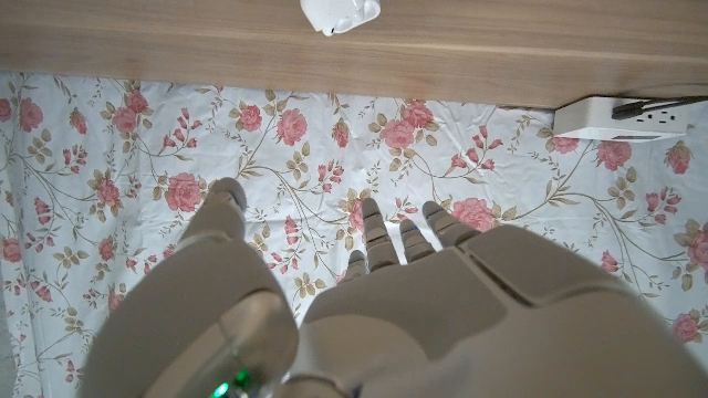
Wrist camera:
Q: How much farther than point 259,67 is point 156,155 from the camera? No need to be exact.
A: 6 in
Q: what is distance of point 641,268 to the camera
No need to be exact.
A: 17 in
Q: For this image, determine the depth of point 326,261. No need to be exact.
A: 20 in
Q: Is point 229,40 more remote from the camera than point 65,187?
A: No
